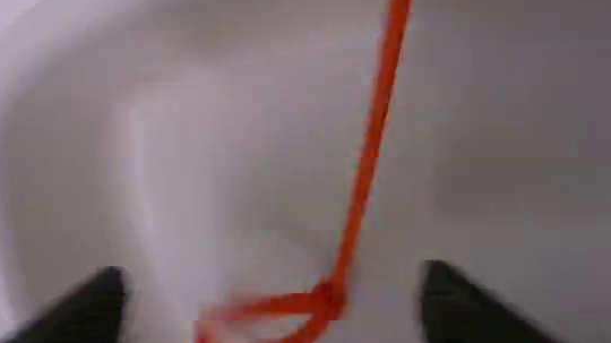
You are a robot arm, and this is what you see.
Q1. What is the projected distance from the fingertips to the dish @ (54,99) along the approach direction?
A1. 44 millimetres

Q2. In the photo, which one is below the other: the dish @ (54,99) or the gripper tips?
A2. the gripper tips

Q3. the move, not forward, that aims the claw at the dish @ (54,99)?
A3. left 62 millimetres, then up 26 millimetres

